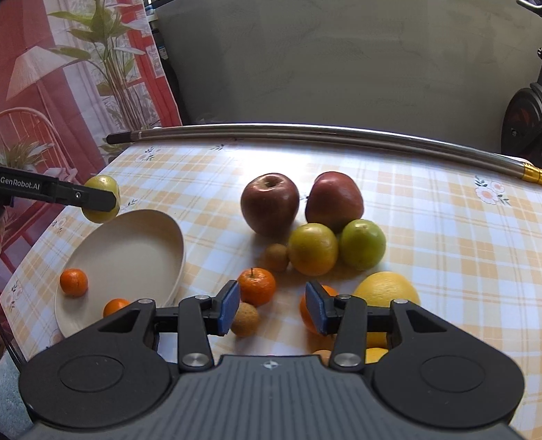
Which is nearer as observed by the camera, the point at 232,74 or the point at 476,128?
the point at 476,128

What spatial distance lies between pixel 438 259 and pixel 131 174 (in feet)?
1.686

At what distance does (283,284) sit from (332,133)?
27.0 cm

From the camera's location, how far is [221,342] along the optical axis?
0.673 ft

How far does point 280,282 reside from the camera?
23.9 centimetres

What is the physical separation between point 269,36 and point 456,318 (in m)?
1.438

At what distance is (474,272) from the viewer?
198mm

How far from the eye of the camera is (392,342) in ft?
0.229

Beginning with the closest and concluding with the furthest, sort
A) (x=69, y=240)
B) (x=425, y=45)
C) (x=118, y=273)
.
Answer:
1. (x=118, y=273)
2. (x=69, y=240)
3. (x=425, y=45)

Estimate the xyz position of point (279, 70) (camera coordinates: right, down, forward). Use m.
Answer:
(0.048, -0.821, 1.254)

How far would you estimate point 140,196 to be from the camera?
0.387 m

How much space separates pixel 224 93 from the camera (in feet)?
4.822

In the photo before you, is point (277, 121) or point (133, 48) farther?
point (277, 121)

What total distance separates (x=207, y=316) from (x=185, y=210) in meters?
0.271

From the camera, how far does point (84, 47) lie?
54.9cm

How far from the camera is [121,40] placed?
0.650 m

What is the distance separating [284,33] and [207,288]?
134.2 cm

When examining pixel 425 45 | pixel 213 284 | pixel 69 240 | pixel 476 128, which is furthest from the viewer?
pixel 476 128

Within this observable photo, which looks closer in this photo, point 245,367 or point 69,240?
point 245,367

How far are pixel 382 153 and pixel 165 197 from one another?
13.34 inches

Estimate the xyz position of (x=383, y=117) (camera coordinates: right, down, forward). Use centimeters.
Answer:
(60.3, -55.1, 121.2)

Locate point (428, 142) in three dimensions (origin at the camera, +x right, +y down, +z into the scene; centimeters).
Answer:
(24.4, -12.1, 33.3)

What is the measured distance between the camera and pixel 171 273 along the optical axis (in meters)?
0.260
